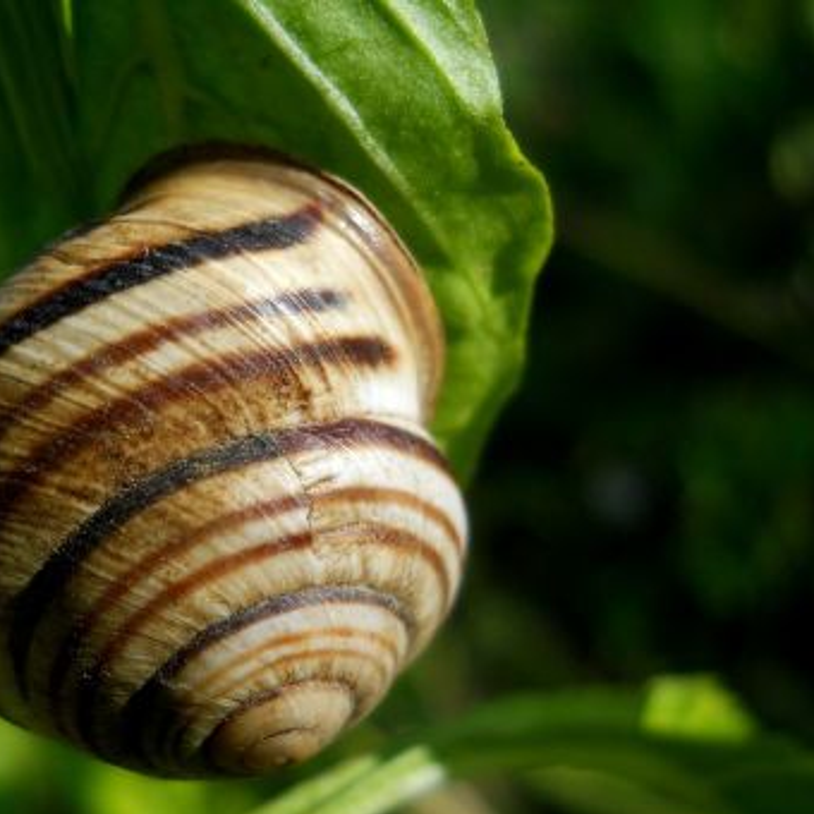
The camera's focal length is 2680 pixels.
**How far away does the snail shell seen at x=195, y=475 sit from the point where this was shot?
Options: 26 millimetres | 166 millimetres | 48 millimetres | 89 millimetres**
89 millimetres

